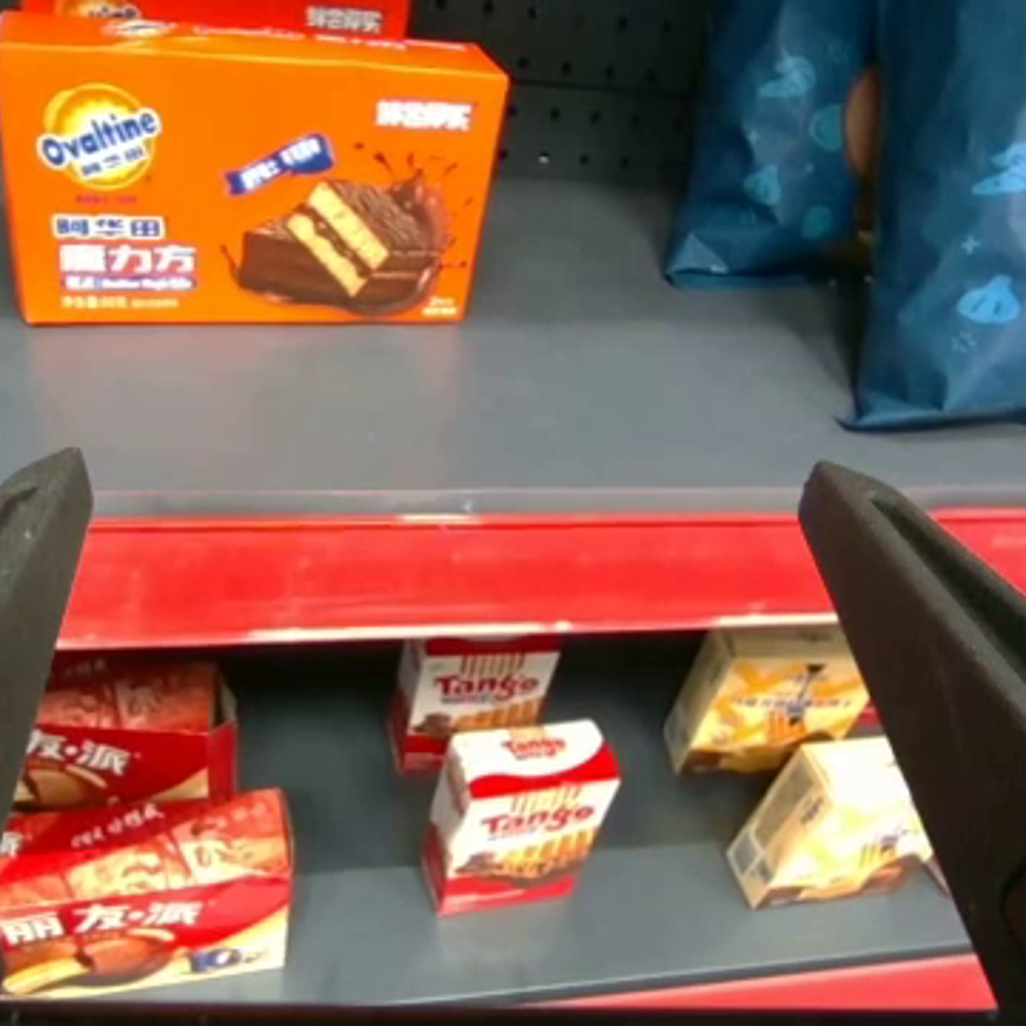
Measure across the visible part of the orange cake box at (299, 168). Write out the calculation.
Actual span ≈ 17.2 cm
Endpoints: (4, 168), (491, 168)
Span in the image = 491 − 4 = 487 px
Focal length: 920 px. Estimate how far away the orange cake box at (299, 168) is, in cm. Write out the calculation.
Distance = focal length × actual span / span in the image = 920 × 17.2 / 487 = 32.5 cm
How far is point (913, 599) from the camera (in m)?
0.097
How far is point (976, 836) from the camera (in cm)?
8.6
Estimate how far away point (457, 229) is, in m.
0.361
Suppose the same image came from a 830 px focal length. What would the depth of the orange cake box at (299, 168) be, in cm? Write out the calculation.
Distance = focal length × actual span / span in the image = 830 × 17.2 / 487 = 29.3 cm
